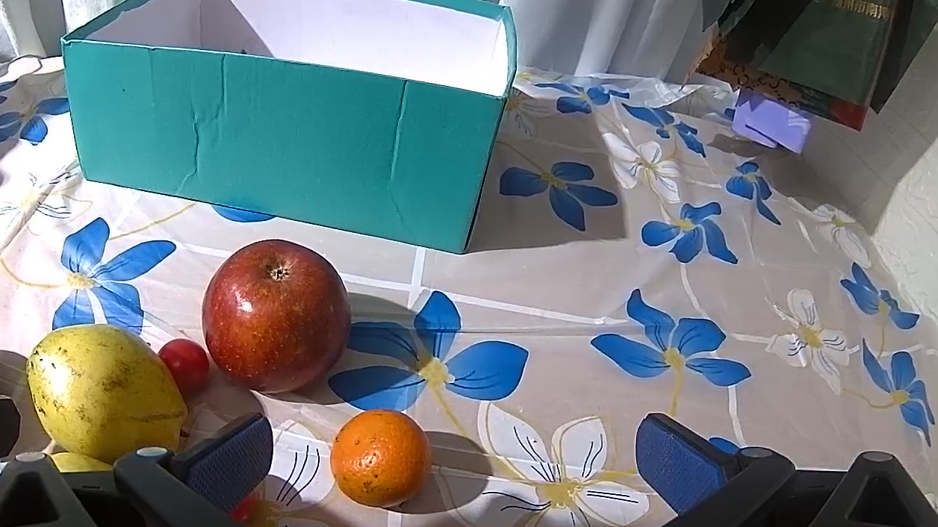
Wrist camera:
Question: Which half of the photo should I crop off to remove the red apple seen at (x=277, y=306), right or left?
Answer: left

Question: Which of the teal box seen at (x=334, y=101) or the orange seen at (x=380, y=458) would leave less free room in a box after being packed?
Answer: the teal box

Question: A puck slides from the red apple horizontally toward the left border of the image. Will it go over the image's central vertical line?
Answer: no

